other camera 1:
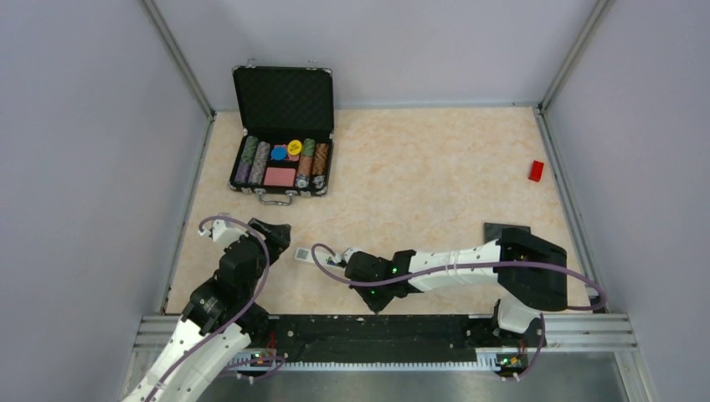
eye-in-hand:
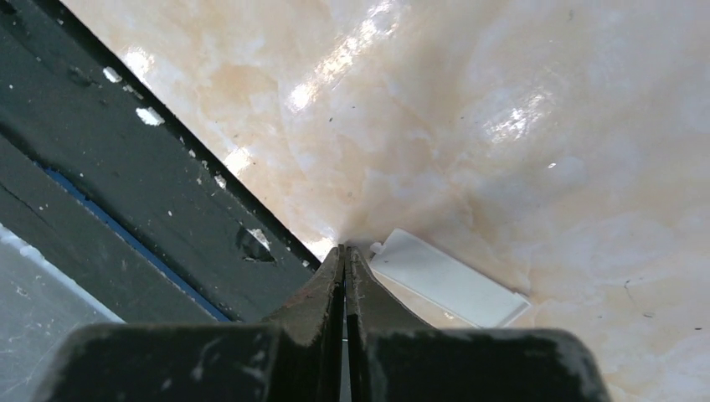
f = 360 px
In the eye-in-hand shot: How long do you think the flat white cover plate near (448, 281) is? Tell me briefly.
Roughly 0.068 m.

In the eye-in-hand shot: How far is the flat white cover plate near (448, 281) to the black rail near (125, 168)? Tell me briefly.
Around 0.142 m, point to point.

